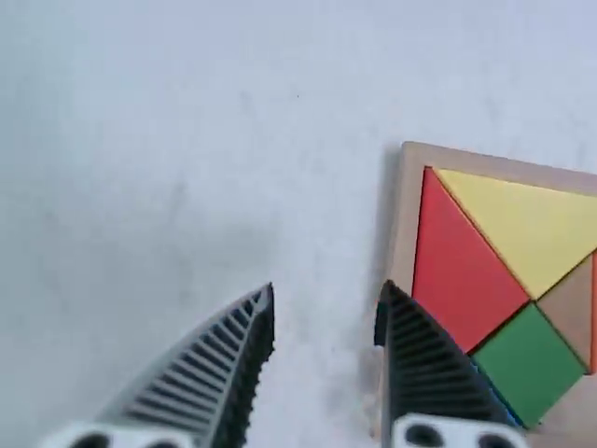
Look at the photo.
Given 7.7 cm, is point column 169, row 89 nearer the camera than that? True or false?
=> False.
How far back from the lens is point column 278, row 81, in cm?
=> 18.9
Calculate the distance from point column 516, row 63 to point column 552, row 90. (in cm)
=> 2.1
